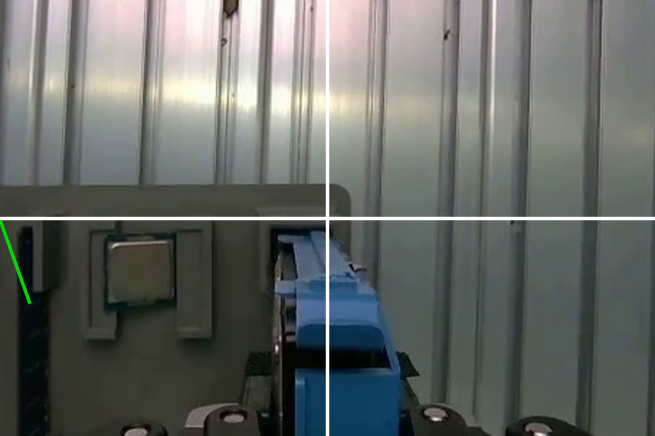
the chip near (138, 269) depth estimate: 282 millimetres
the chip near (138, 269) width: 32 millimetres
